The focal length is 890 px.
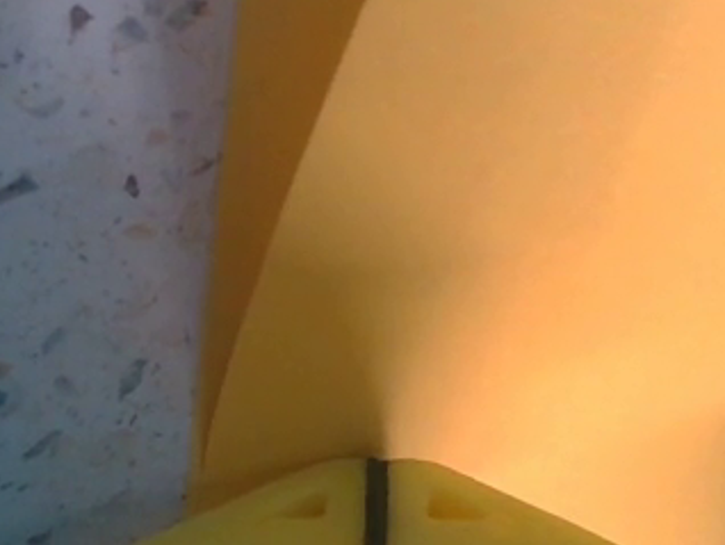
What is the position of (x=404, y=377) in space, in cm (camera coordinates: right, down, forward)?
(0.4, 1.0, 9.1)

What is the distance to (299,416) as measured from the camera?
0.087 metres

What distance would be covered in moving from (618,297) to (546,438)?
0.019 metres

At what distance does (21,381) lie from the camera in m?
0.074

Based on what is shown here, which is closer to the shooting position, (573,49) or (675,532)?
(573,49)

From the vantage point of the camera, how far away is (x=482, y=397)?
0.098 metres

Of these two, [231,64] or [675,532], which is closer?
[231,64]

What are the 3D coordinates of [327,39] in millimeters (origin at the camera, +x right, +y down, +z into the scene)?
(-3, -19, 72)

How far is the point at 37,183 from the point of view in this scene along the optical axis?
0.070 metres

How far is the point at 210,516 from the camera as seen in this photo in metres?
0.079

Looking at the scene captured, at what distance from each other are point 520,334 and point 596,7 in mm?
35

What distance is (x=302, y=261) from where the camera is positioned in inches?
3.12

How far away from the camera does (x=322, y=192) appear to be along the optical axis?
7.7 centimetres

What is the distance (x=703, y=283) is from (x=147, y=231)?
70 millimetres

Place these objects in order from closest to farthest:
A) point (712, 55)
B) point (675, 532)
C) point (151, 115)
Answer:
point (151, 115) → point (712, 55) → point (675, 532)

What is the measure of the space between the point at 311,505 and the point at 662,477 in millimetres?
60

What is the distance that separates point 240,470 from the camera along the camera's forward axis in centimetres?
8.7

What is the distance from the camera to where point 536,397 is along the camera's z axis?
0.102m

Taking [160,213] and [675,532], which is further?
[675,532]

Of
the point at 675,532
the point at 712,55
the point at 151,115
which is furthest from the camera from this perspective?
the point at 675,532

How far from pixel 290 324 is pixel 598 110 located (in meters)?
0.038

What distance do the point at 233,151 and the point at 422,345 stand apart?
2.8 cm

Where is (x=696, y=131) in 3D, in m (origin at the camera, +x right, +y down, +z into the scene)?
(0.037, -0.016, 0.098)
